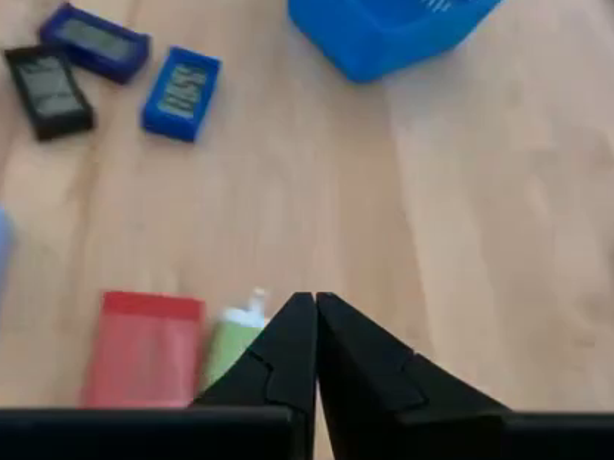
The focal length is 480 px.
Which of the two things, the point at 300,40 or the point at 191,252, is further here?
the point at 300,40

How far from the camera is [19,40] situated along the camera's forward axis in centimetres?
28.7

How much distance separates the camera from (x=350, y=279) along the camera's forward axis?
0.883ft

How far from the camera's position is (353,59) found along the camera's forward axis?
0.33 m

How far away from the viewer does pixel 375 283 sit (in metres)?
0.27

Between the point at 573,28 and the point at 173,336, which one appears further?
the point at 573,28

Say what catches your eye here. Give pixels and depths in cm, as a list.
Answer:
- red block [148, 348]: 19.0 cm

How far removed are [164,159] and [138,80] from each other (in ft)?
0.21

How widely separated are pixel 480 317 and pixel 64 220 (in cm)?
23.4

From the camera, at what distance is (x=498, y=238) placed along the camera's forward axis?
1.038 feet

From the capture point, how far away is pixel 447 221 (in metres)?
0.31

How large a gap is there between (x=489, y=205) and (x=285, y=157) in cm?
14.0

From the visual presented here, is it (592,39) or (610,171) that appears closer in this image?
(610,171)

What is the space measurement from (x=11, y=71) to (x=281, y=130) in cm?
16.1

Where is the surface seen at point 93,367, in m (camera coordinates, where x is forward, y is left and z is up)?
(0.181, 0.084, -0.054)

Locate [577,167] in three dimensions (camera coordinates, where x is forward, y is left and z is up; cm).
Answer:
(37.5, -20.2, 4.7)

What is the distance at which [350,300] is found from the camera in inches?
10.32

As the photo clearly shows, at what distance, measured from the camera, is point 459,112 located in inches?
14.56
